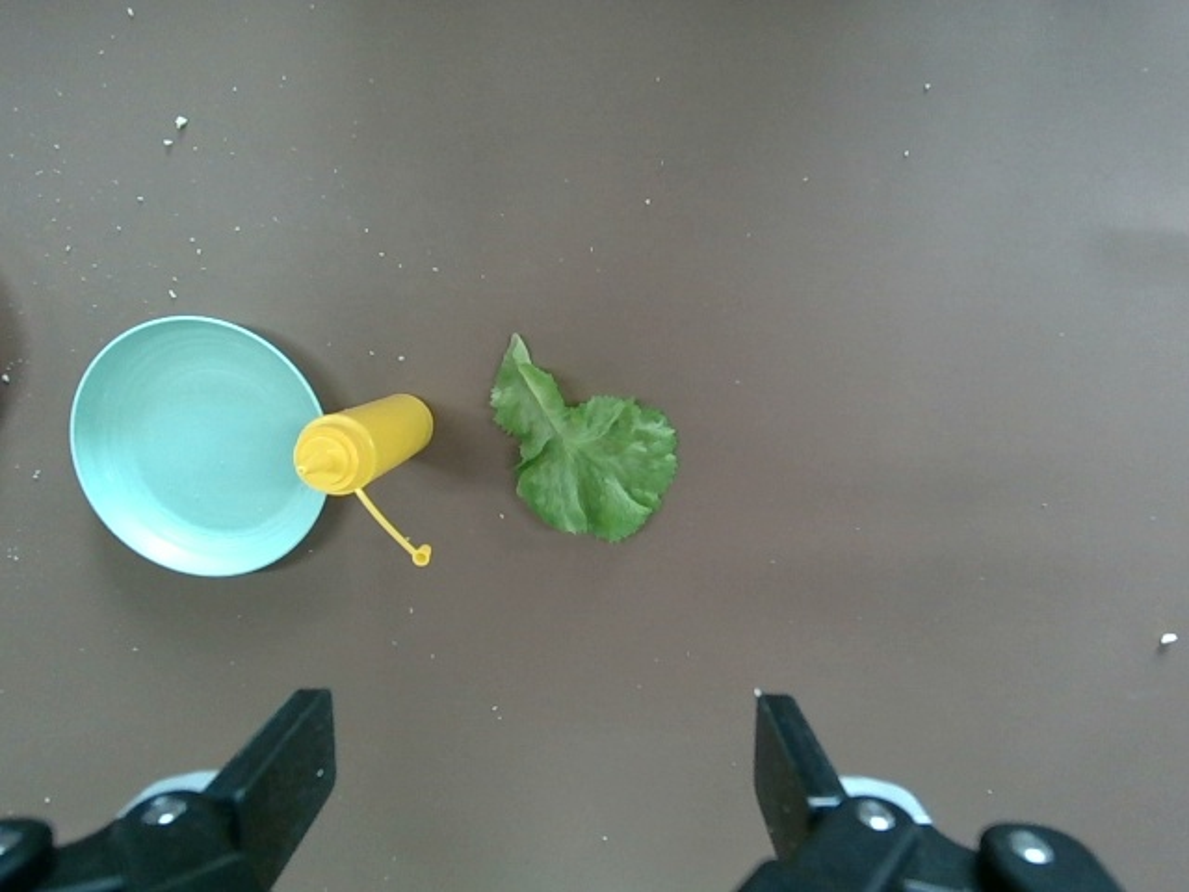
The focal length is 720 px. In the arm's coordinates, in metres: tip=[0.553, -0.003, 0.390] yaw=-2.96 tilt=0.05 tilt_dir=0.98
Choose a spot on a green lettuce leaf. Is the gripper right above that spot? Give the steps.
Green lettuce leaf: pixel (597, 469)
Spot straight below the gripper: (598, 450)
Gap right in the picture ≈ -0.002 m
Gap up in the picture ≈ -0.014 m
Picture right, in the arm's axes = (cos(yaw), sin(yaw)) = (cos(-2.96), sin(-2.96)) = (-0.984, -0.181)
Picture up, in the arm's axes = (-sin(yaw), cos(yaw)) = (0.181, -0.984)
Move = gap right × picture right + gap up × picture up = -0.002 × (-0.984, -0.181) + (-0.014) × (0.181, -0.984) = (-0.001, 0.014) m
Target = tip + move = (0.553, -0.003) + (-0.001, 0.014) = (0.552, 0.011) m
Distance to move = √((-0.001)² + 0.014²) = 0.014 m
Lined up (within 0.02 m)? 0.014 < 0.02, so yes
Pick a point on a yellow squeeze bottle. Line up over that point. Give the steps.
Yellow squeeze bottle: pixel (348, 446)
Spot straight below the gripper: (598, 450)
Gap right in the picture ≈ -0.137 m
Gap up in the picture ≈ 0.026 m
Picture right, in the arm's axes = (cos(yaw), sin(yaw)) = (cos(-2.96), sin(-2.96)) = (-0.984, -0.181)
Picture up, in the arm's axes = (-sin(yaw), cos(yaw)) = (0.181, -0.984)
Move = gap right × picture right + gap up × picture up = -0.137 × (-0.984, -0.181) + 0.026 × (0.181, -0.984) = (0.140, -0.001) m
Target = tip + move = (0.553, -0.003) + (0.140, -0.001) = (0.693, -0.004) m
Distance to move = √(0.140² + (-0.001)²) = 0.140 m
Lined up to begin with (within 0.02 m)? 0.140 ≥ 0.02, so no
